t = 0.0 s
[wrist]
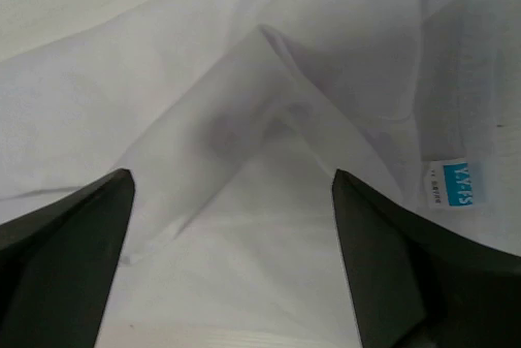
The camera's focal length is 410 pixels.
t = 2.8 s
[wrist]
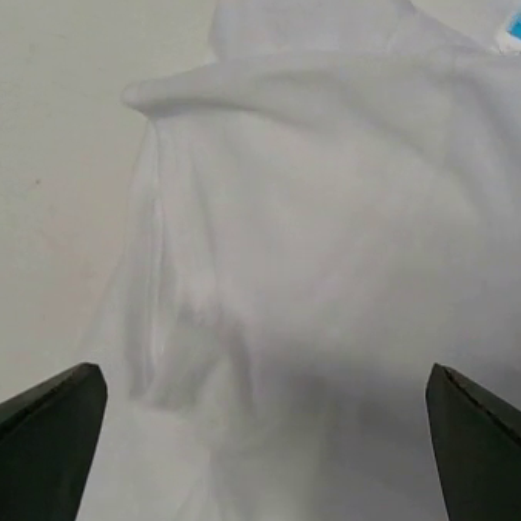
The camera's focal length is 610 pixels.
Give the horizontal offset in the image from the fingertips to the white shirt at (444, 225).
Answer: right 6 centimetres
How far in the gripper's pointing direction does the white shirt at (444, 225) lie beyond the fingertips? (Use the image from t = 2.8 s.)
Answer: 9 centimetres
